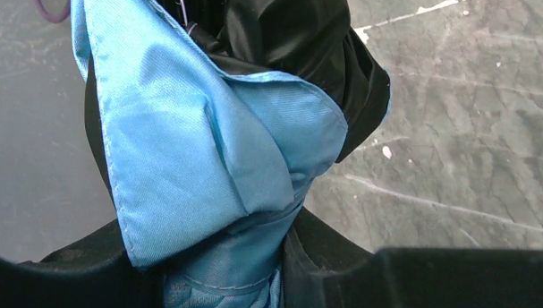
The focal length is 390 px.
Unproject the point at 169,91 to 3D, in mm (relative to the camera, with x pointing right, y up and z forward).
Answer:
(-18, 11, 66)

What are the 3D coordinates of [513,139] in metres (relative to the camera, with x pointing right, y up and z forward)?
(0.140, 0.009, 0.235)

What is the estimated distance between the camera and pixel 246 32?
6.9cm

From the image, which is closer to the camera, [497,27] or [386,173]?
[497,27]

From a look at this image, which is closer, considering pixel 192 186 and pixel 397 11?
pixel 192 186

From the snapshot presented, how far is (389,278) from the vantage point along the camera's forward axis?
38 millimetres

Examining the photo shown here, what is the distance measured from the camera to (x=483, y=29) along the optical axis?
23.6 centimetres

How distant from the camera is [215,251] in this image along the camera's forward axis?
0.267ft

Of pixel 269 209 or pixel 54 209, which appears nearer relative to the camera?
pixel 269 209

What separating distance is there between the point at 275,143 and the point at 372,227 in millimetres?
217

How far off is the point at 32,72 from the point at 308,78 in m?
0.443

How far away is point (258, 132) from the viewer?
71 mm

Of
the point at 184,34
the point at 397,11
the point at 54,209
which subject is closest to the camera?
the point at 184,34

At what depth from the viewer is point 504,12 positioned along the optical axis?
0.230 meters

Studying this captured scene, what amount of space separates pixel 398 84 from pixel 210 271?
21.1 cm

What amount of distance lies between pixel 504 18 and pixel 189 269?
9.29 inches

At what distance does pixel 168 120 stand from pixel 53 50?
40.7 cm

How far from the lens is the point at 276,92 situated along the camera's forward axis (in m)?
0.071

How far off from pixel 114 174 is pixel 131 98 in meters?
0.014

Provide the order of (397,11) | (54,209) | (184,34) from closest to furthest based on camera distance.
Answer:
(184,34) → (397,11) → (54,209)

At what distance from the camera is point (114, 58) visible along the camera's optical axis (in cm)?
6.6

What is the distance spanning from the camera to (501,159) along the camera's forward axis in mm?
239

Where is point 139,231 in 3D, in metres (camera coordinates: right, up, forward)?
(-0.025, -0.014, 0.072)
